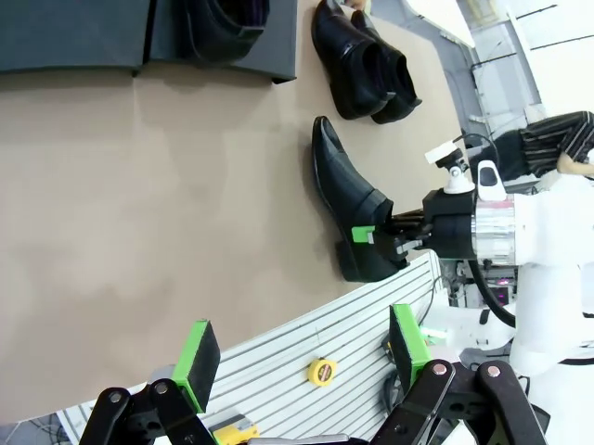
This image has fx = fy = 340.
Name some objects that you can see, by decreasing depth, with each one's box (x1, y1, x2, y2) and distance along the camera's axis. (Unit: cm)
yellow tape measure: [307, 358, 337, 387]; 67.0 cm
dark gray box: [148, 0, 297, 82]; 42.3 cm

